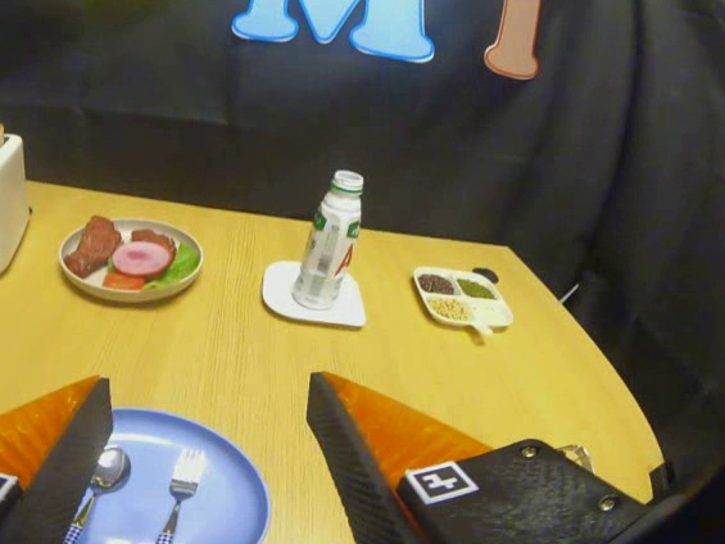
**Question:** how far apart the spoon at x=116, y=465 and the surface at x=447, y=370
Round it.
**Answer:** 38 centimeters

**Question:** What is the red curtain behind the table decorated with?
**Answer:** Large letters, but the curtain is black.

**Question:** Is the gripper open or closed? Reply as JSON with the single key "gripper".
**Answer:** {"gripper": "open"}

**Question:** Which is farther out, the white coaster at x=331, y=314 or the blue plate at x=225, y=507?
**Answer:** the white coaster

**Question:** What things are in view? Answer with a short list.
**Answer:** Table, bottle, plates, food, spoon, fork, divided tray, dark curtain, letters, gripper

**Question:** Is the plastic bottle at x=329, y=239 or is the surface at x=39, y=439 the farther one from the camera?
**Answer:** the plastic bottle at x=329, y=239

